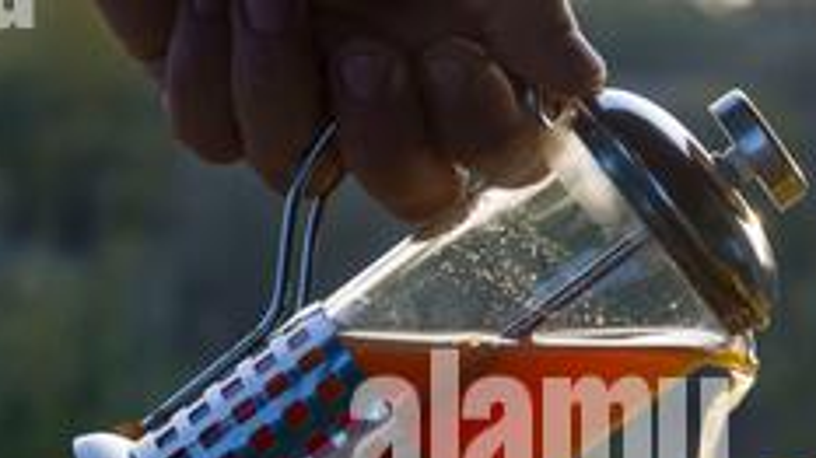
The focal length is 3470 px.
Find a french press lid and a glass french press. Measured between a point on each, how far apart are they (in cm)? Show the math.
French press lid: at (702, 194), depth ≈ 85.4 cm
Glass french press: at (453, 288), depth ≈ 92.1 cm
Difference across the image ≈ 6.6 cm
Depth difference = 92.1 − 85.4 = 6.7 cm
Total distance = √(difference across the image² + depth difference²) = √(6.6² + 6.7²) = 9.4 cm
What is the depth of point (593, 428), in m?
0.87
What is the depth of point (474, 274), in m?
0.92
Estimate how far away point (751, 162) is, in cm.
86.8
